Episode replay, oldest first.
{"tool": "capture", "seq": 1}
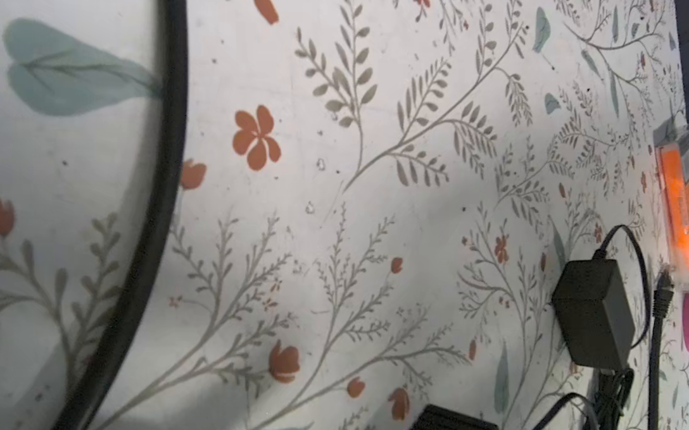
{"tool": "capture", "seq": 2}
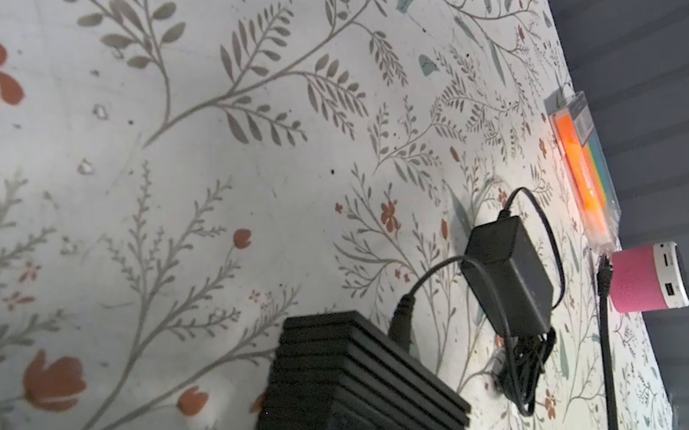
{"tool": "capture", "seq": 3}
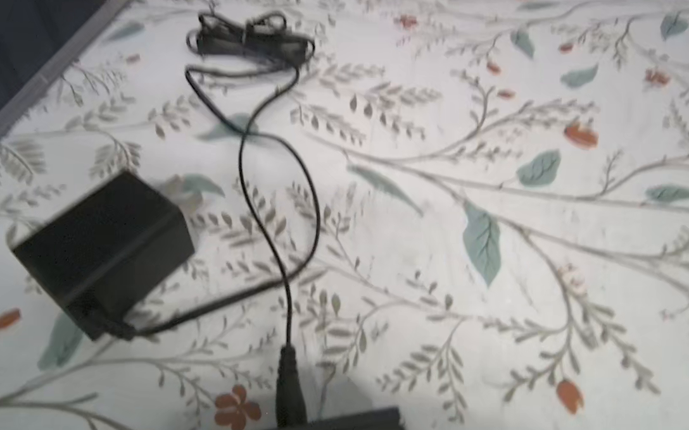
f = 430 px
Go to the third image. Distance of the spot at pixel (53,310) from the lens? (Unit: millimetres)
145 millimetres
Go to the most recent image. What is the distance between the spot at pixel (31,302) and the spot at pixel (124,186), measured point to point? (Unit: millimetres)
55 millimetres
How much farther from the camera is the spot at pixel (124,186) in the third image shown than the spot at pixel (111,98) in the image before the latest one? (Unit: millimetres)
50 millimetres
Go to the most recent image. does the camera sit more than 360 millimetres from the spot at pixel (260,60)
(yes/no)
no
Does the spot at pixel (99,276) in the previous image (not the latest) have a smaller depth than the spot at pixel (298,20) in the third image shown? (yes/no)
yes
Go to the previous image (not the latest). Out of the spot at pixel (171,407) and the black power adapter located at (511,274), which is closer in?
the spot at pixel (171,407)
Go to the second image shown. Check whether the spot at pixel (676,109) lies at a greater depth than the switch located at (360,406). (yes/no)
yes
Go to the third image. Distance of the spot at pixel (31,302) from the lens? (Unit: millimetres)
147 millimetres
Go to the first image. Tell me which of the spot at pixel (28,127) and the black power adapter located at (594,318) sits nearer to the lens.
the spot at pixel (28,127)
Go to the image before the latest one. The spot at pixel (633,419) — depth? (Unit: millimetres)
430 millimetres
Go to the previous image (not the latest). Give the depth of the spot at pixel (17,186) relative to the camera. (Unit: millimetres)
81 millimetres
